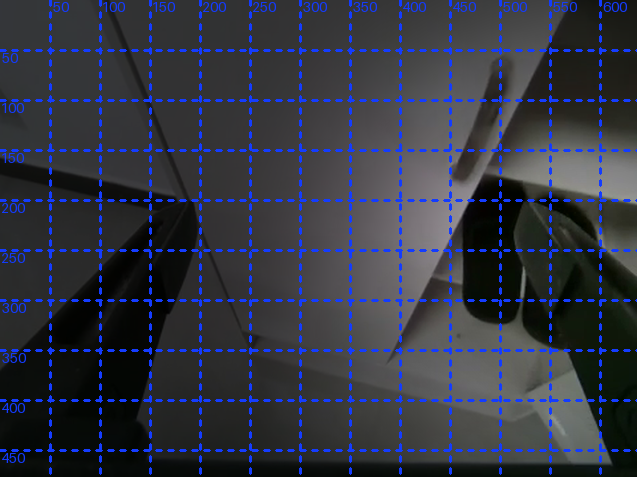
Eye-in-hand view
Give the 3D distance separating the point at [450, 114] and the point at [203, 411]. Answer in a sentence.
I'd say 78.4 cm.
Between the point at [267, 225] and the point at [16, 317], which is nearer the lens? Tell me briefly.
The point at [267, 225].
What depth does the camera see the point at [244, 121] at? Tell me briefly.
Around 33.1 cm.
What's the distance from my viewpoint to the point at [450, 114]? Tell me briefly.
Roughly 28.0 cm.
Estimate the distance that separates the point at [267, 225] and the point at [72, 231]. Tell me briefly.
About 78.6 cm, straight-line.
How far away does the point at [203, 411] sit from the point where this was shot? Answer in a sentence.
The depth is 86.1 cm.
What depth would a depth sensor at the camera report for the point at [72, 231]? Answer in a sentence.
It's roughly 103.2 cm from the lens.
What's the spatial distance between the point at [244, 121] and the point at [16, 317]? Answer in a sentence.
My estimate is 89.5 cm.
